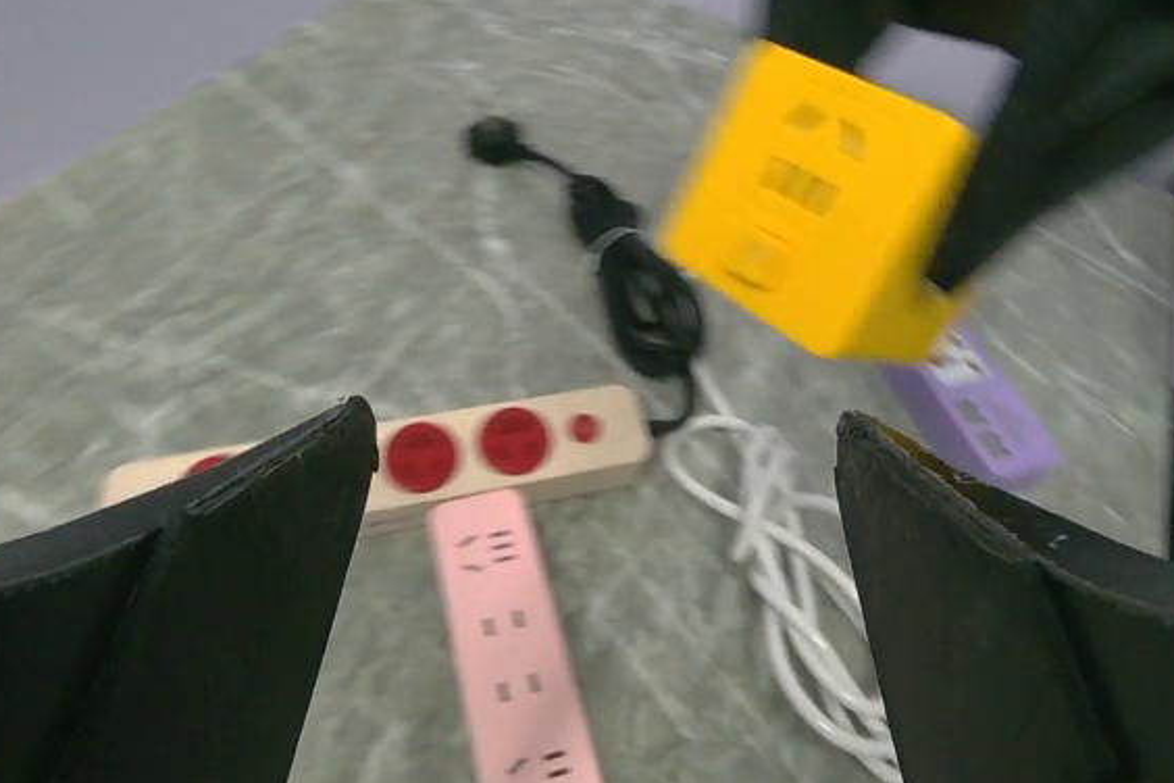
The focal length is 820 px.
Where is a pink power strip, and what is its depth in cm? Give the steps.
Position in the image: (538, 767)
Edges: (458, 682), (566, 653)
Apparent size = sqrt((566 - 458)^2 + (682 - 653)^2) = 112 px
True size: about 4.5 cm
Distance from the camera = focal length * true size / apparent size = 820 * 4.5 / 112 = 32.9 cm
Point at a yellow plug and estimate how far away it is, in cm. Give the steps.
Position in the image: (810, 209)
Edges: (780, 330), (892, 93)
Apparent size = sqrt((892 - 780)^2 + (330 - 93)^2) = 262 px
True size: about 5.6 cm
Distance from the camera = focal length * true size / apparent size = 820 * 5.6 / 262 = 17.5 cm
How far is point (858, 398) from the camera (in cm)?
48.8
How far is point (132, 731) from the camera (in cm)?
7.9
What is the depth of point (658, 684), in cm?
36.6
